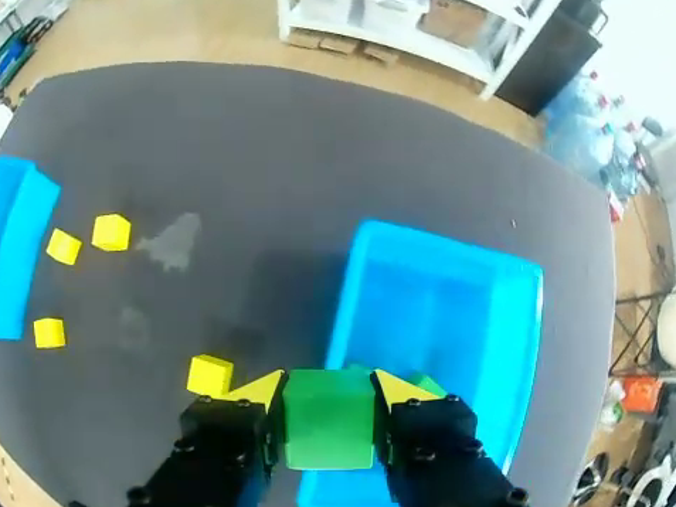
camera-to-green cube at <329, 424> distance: 9.0cm
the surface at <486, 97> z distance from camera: 127.2cm
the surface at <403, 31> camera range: 109.0cm
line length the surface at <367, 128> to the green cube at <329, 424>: 30.3cm
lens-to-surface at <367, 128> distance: 31.6cm
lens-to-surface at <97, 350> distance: 23.4cm
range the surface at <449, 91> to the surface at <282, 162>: 136.1cm
